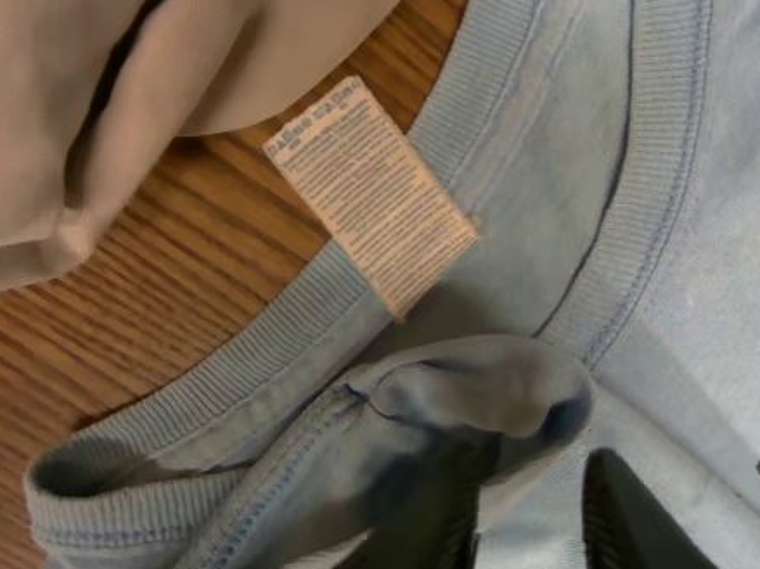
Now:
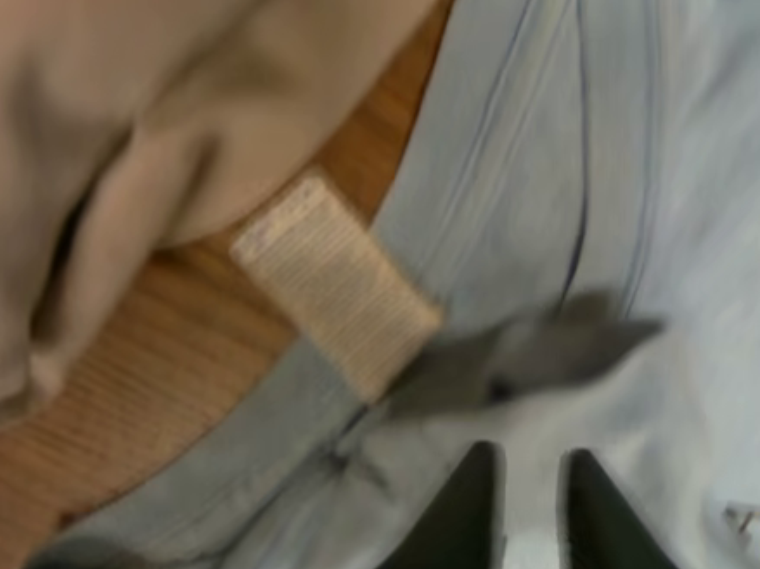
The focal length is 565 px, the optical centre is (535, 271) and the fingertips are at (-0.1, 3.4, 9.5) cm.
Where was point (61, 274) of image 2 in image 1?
[100, 118]
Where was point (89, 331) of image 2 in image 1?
[122, 191]
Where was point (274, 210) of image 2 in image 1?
[311, 108]
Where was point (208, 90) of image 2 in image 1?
out of view
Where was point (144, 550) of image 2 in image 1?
[159, 456]
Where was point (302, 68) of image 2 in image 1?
out of view
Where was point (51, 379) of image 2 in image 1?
[78, 242]
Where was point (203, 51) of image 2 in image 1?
out of view
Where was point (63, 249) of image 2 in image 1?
[105, 90]
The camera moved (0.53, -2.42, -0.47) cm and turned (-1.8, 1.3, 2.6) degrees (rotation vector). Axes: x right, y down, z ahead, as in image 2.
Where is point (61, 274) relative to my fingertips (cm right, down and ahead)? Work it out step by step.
Match in image 1: (100, 118)
Lens distortion: small
With the camera's turn undone = (100, 118) rotated by (1.8, -1.3, -2.6) degrees = (68, 117)
Parallax in y = 117 - 274 = -157 px
Pixels from centre = 117 - 271 = -154 px
Depth = (focal length * move down - pixels from centre * move ahead) / parallax = (565 * (-2.42) - (-154) * (-0.47)) / (-157) = (-1367.3 - 72.38) / (-157) = -1439.68 / (-157) = 9.2 cm
Right of the camera = (x - centre x) * depth / focal length = (61 - 535) * 9.2 / 565 = -7.7 cm
Down from the camera = (y - centre y) * depth / focal length = (274 - 271) * 9.2 / 565 = 0.0 cm
From the fingertips = (right, down, depth) - fingertips = (-7.7, 0.0, 9.2) - (-0.1, 3.4, 9.5) = (-7.6, -3.4, -0.3) cm
If I closed now, would that point be between the fingertips? no
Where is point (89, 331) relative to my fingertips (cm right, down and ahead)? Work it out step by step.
Match in image 1: (122, 191)
Lens distortion: small
With the camera's turn undone = (122, 191) rotated by (1.8, -1.3, -2.6) degrees = (96, 191)
Parallax in y = 191 - 331 = -140 px
Pixels from centre = 191 - 271 = -80 px
Depth = (focal length * move down - pixels from centre * move ahead) / parallax = (565 * (-2.42) - (-80) * (-0.47)) / (-140) = (-1367.3 - 37.6) / (-140) = -1404.9 / (-140) = 10.0 cm
Right of the camera = (x - centre x) * depth / focal length = (89 - 535) * 10.0 / 565 = -7.9 cm
Down from the camera = (y - centre y) * depth / focal length = (331 - 271) * 10.0 / 565 = 1.1 cm
From the fingertips = (right, down, depth) - fingertips = (-7.9, 1.1, 10.0) - (-0.1, 3.4, 9.5) = (-7.8, -2.3, 0.5) cm
If I closed now, would that point be between the fingertips? no
